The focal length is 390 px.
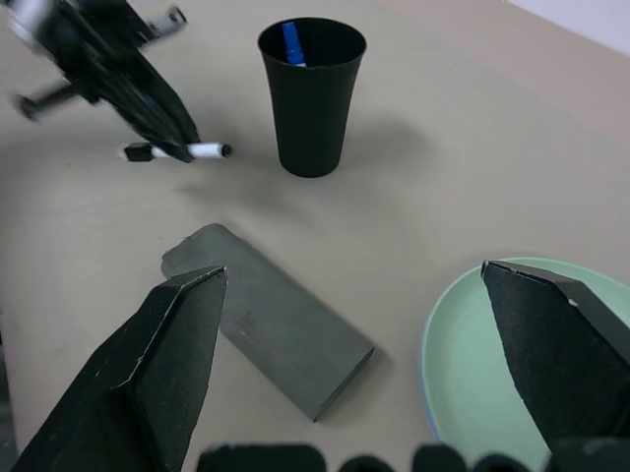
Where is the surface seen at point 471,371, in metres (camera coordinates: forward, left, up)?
(0.244, -0.102, -0.086)

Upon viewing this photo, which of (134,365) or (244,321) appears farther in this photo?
(244,321)

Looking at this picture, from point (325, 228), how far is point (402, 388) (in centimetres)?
13.6

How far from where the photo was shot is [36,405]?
9.04 inches

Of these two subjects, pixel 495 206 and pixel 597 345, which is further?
pixel 495 206

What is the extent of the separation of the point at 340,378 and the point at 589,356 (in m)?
0.17

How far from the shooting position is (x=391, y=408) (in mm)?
232

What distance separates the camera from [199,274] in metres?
0.09

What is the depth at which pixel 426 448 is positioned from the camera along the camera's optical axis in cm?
5.1

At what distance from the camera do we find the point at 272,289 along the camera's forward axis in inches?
10.25

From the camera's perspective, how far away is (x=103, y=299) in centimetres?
27.2

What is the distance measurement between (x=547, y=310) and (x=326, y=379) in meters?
0.17

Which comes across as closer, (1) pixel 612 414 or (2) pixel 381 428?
(1) pixel 612 414

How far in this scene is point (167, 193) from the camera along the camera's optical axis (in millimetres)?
334

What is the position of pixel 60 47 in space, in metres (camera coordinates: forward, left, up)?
(0.229, 0.149, 0.113)

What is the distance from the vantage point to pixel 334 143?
1.105 ft

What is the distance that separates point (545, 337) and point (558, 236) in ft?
0.96
